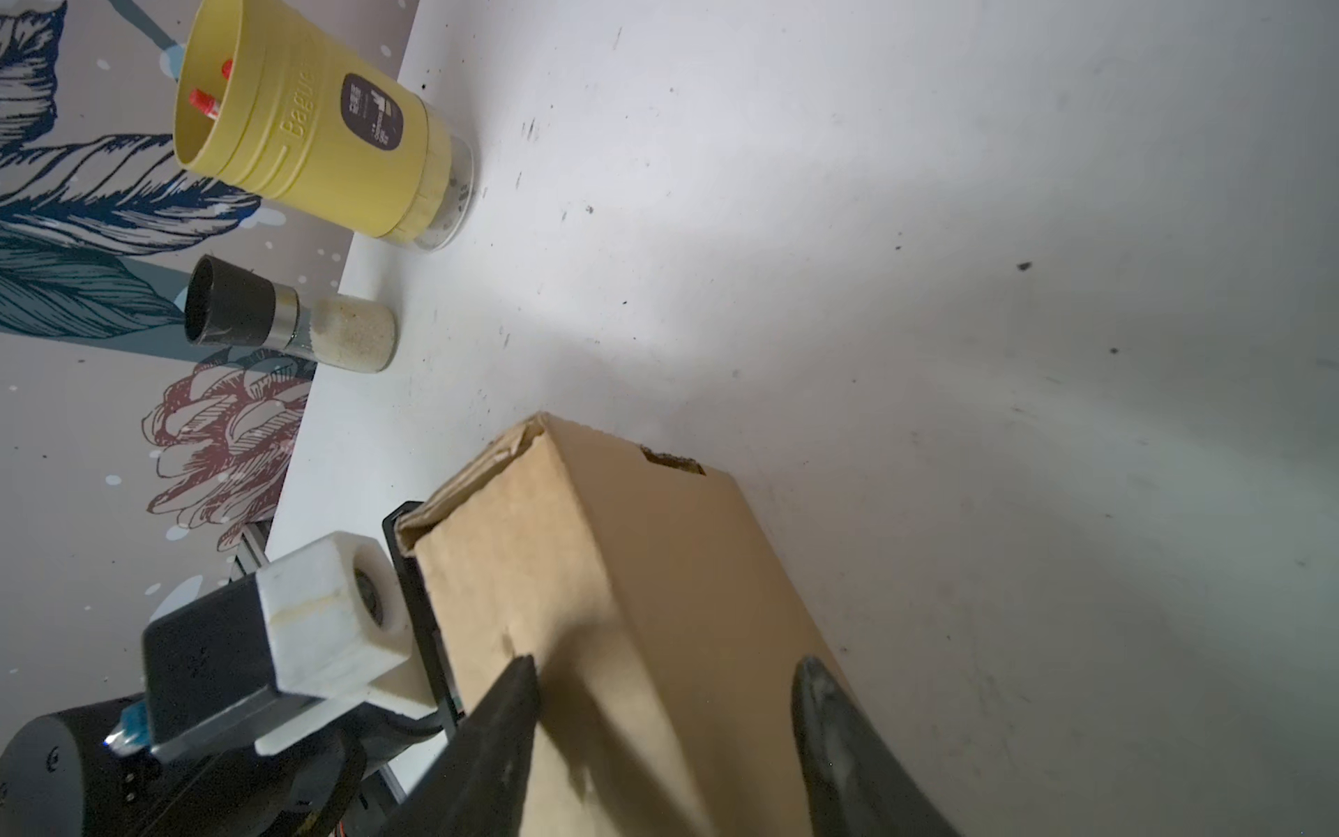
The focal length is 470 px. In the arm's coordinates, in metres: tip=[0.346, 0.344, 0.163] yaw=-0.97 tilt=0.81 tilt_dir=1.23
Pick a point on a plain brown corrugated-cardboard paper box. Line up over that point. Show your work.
Plain brown corrugated-cardboard paper box: at (593, 550)
Where the gripper would land: (662, 680)
Error right in the picture ≈ -0.013 m
Error up in the picture ≈ 0.023 m
Picture right, in the arm's axes = (cos(yaw), sin(yaw)) = (cos(-0.97), sin(-0.97)) = (0.565, -0.825)
Picture up, in the arm's axes = (-sin(yaw), cos(yaw)) = (0.825, 0.565)
Move = error right · picture right + error up · picture up = -0.013 · (0.565, -0.825) + 0.023 · (0.825, 0.565) = (0.012, 0.024) m
Target = tip + move = (0.346, 0.344) + (0.012, 0.024) = (0.358, 0.368) m
Distance to move = √(0.012² + 0.024²) = 0.027 m
Lined up already (within 0.02 m)? 0.027 ≥ 0.02, so no
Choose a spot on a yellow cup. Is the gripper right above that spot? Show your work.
Yellow cup: at (323, 137)
Where the gripper would land: (662, 680)
Error right in the picture ≈ -0.272 m
Error up in the picture ≈ 0.243 m
Picture right, in the arm's axes = (cos(yaw), sin(yaw)) = (cos(-0.97), sin(-0.97)) = (0.565, -0.825)
Picture up, in the arm's axes = (-sin(yaw), cos(yaw)) = (0.825, 0.565)
Move = error right · picture right + error up · picture up = -0.272 · (0.565, -0.825) + 0.243 · (0.825, 0.565) = (0.047, 0.362) m
Target = tip + move = (0.346, 0.344) + (0.047, 0.362) = (0.393, 0.706) m
Distance to move = √(0.047² + 0.362²) = 0.365 m
Lined up (within 0.02 m)? 0.365 ≥ 0.02, so no
